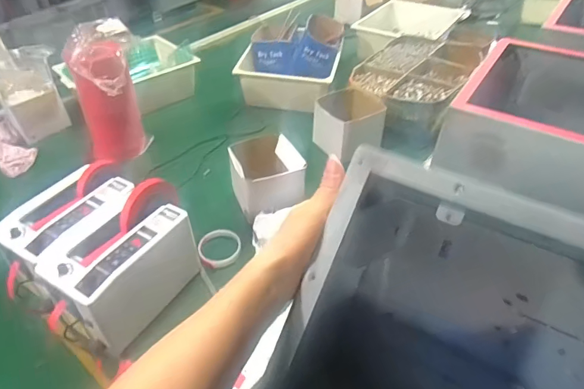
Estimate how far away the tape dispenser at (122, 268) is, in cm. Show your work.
Endpoints: (179, 208), (73, 328)
Real span ≈ 27.0 cm
Apparent span = √((179 - 73)² + (328 - 208)²) = 160 px
Focal length ≈ 390 px
Depth = focal length × real span / apparent span = 390 × 27.0 / 160 = 65.8 cm
